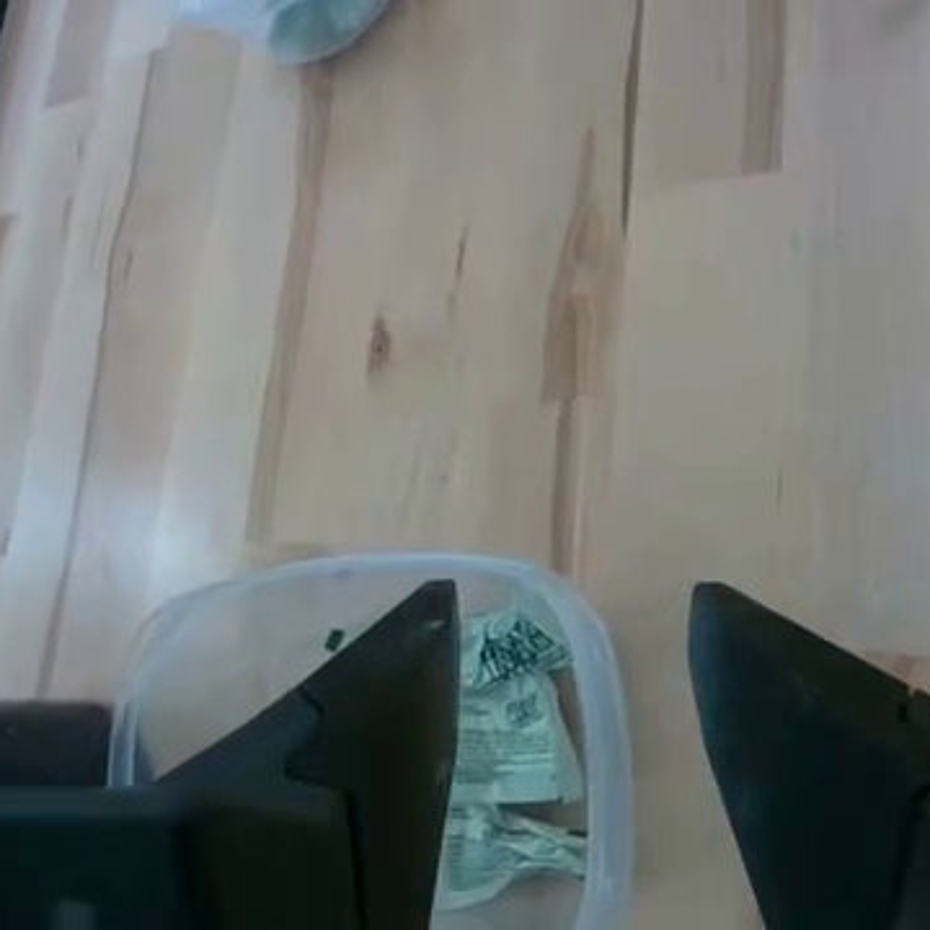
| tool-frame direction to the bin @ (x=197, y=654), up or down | Down |
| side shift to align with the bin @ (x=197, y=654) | Left: 11.5 cm |
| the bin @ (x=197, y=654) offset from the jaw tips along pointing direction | 15.2 cm |
